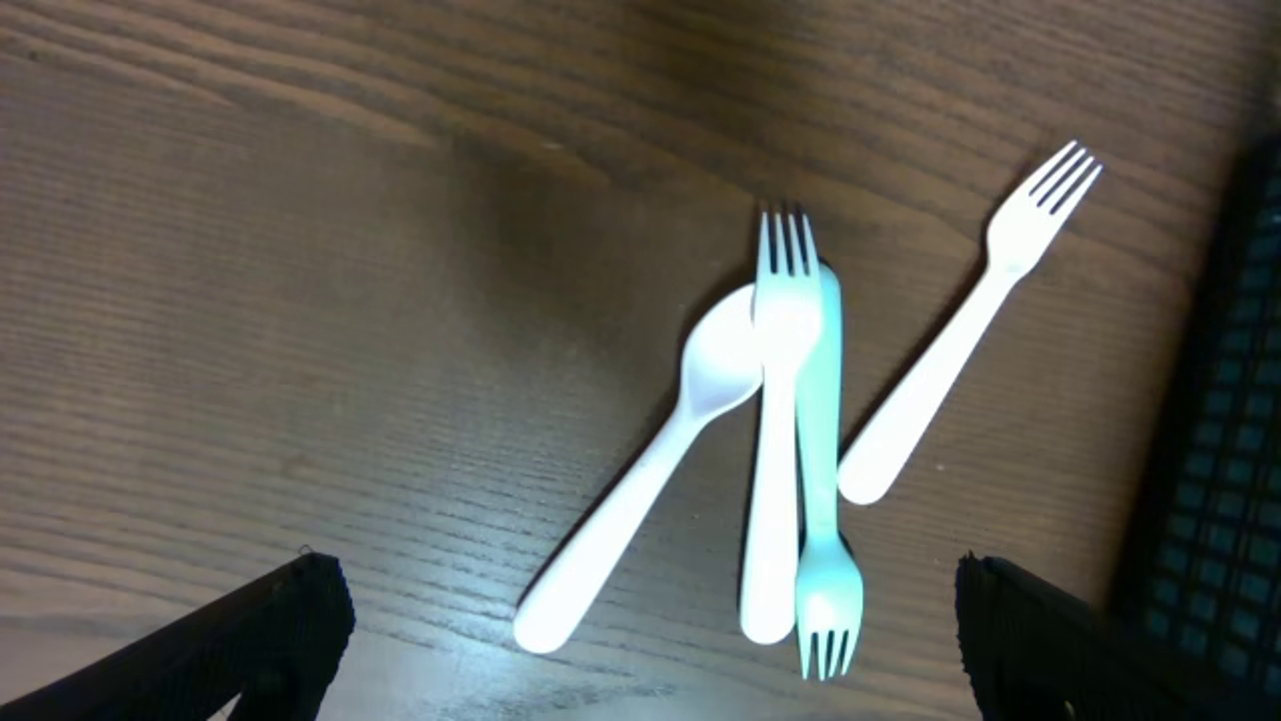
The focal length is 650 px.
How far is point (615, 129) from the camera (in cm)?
24.0
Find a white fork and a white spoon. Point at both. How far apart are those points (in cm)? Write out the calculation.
White fork: pixel (1029, 219), depth ~ 25.3 cm
White spoon: pixel (723, 359), depth ~ 23.8 cm
Offset in the image plane ~ 13.4 cm
Depth offset = 25.3 - 23.8 = 1.5 cm
Distance = sqrt(offset in the image plane**2 + depth offset**2) = sqrt(13.4**2 + 1.5**2) = 13.5 cm
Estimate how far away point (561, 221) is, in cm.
23.9
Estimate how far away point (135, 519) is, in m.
0.226
